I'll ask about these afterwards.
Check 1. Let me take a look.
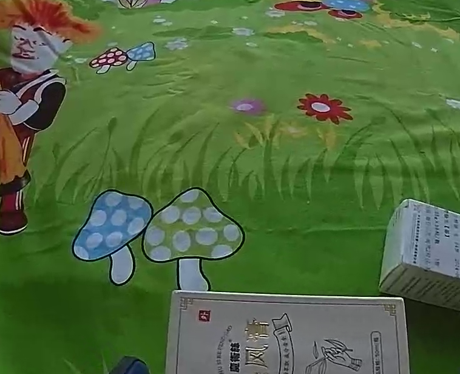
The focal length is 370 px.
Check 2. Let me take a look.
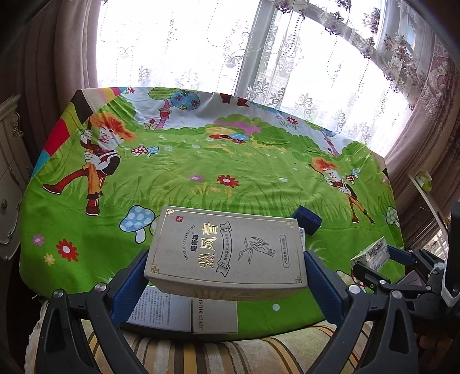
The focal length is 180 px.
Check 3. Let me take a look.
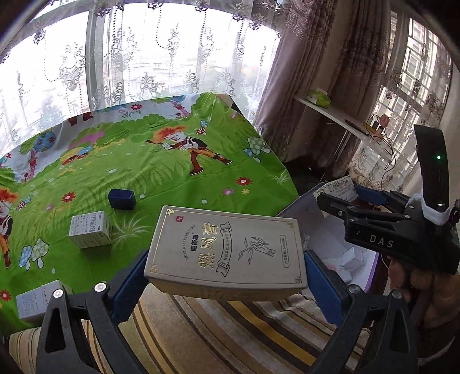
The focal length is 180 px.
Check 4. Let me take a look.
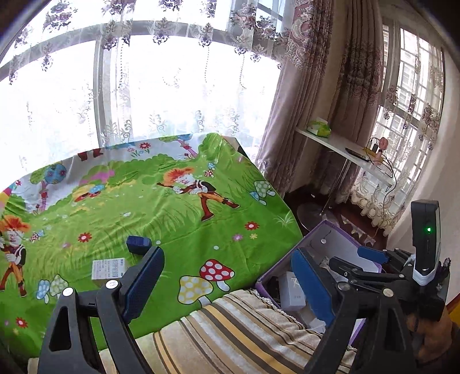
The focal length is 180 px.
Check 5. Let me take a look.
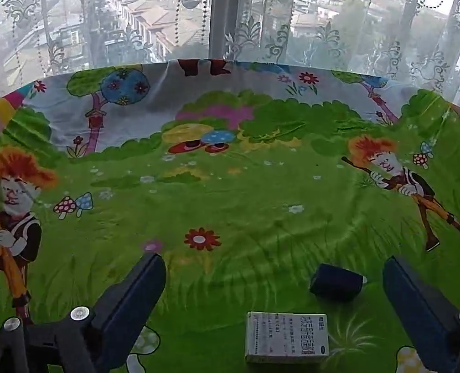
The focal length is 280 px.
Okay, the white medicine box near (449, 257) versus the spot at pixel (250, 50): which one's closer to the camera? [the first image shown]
white medicine box near (449, 257)
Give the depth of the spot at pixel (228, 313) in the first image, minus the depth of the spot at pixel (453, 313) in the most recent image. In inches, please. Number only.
3.1
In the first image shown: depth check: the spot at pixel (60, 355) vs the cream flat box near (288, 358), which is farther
spot at pixel (60, 355)
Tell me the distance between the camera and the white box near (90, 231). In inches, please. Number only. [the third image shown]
8.0
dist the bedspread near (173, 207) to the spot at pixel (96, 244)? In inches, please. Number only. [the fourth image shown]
8.5
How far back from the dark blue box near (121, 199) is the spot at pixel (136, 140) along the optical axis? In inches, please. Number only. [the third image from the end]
7.2
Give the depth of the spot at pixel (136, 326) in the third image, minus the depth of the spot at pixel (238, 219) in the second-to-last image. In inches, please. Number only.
-12.4
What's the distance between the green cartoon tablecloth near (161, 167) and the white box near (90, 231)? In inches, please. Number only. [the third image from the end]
8.9
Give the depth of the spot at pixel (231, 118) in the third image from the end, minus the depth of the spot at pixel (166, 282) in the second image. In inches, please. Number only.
15.2
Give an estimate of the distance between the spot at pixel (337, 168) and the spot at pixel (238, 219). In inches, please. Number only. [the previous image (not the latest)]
55.9
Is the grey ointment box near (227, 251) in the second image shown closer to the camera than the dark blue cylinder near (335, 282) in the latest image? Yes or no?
Yes
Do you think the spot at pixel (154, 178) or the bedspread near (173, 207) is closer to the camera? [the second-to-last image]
bedspread near (173, 207)
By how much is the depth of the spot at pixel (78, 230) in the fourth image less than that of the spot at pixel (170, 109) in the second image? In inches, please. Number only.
6.2
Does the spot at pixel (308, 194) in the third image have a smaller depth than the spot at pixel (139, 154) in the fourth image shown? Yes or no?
Yes
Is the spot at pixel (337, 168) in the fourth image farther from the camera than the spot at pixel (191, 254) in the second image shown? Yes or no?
Yes
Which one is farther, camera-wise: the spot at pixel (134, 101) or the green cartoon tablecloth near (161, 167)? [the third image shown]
spot at pixel (134, 101)
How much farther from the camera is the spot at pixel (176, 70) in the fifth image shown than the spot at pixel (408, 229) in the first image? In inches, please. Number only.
13.9
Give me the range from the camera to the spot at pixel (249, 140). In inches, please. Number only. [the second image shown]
18.6
